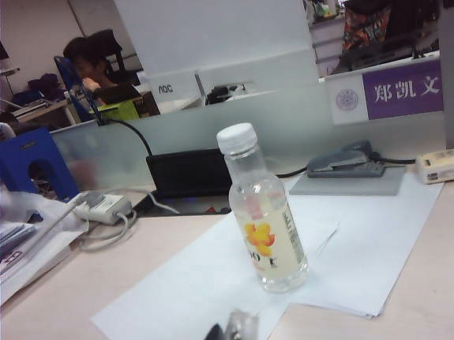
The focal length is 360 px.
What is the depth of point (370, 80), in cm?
57.0
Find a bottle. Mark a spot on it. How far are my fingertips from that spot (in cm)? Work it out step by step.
Where the fingertips would meet: at (223, 327), depth ≈ 9.6 cm
Bottle: at (258, 203), depth ≈ 37.8 cm
Forward = object depth - fingertip depth = 37.8 - 9.6 = 28.2 cm
Right of the fingertips ≈ 1.0 cm
Down from the fingertips ≈ -2.1 cm
Distance = √(forward² + right² + down²) = √(28.2² + 1.0² + (-2.1)²) = 28.3 cm
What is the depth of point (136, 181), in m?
0.90
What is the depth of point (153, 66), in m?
0.98
